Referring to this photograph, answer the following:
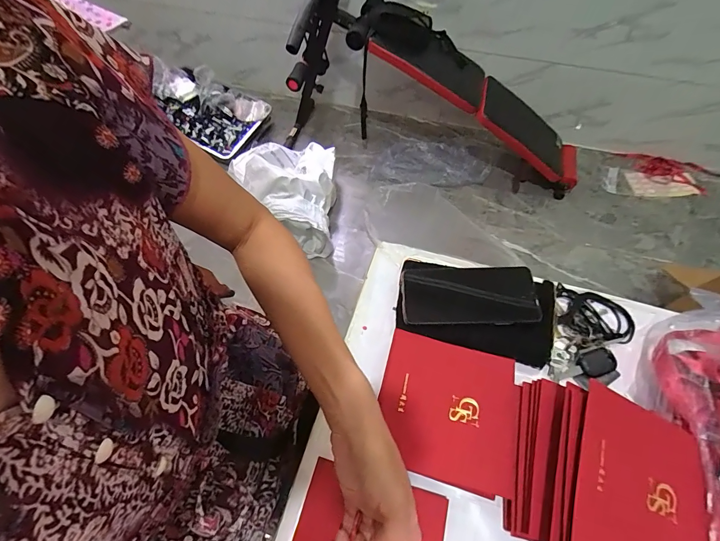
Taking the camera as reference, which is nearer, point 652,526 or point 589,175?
point 652,526

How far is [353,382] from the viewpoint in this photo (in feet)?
1.03

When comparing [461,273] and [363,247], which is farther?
[363,247]

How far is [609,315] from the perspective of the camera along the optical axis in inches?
18.74

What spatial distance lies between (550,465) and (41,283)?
41.0cm

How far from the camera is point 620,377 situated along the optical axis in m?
0.43

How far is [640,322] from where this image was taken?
18.58 inches

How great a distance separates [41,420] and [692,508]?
0.49 meters

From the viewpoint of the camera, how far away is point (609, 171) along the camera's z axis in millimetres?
1630

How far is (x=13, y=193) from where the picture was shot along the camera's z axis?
16.8cm

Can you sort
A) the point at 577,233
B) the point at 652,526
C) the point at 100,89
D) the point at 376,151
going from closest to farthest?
the point at 100,89, the point at 652,526, the point at 577,233, the point at 376,151

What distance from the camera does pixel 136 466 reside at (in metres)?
0.23

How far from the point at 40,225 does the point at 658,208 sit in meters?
1.99

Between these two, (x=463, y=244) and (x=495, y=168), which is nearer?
(x=463, y=244)

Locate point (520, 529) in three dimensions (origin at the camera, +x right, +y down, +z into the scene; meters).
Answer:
(0.149, 0.240, 0.337)

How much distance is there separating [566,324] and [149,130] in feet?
1.59

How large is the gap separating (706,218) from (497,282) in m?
1.66

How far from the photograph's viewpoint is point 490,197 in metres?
1.59

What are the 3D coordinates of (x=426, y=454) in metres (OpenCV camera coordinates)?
(0.068, 0.187, 0.372)

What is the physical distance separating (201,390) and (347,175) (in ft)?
4.97

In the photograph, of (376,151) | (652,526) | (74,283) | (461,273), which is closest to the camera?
(74,283)

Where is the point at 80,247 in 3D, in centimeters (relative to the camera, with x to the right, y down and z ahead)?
(-14.8, -1.2, 19.3)

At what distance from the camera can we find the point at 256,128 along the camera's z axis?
5.900 feet
